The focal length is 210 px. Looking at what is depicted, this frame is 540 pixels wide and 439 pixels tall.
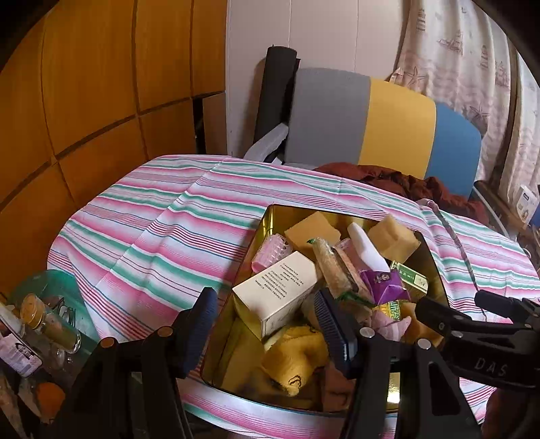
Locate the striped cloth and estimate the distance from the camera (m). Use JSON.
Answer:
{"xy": [162, 236], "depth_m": 0.330}

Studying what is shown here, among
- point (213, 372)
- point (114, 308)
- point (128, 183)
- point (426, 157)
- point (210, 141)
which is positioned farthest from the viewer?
point (210, 141)

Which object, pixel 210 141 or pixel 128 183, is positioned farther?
pixel 210 141

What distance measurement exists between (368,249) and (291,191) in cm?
24.3

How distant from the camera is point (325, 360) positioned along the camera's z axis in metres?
0.157

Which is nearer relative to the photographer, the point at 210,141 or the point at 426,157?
the point at 426,157

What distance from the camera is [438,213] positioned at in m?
0.417

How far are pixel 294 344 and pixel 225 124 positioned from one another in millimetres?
1462

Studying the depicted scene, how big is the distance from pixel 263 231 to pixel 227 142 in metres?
1.313

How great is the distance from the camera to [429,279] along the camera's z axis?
0.233 m

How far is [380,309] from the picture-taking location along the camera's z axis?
0.213 m

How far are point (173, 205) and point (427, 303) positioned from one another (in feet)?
1.431

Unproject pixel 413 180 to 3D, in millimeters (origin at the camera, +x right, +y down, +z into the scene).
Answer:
(691, -259, 764)

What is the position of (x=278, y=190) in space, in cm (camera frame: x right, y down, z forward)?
(2.9, -9.8, 44.6)

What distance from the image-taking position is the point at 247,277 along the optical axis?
250 mm

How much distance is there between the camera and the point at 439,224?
0.388 meters

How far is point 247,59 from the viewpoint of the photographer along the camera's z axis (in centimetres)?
94.8

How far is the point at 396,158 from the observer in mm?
822
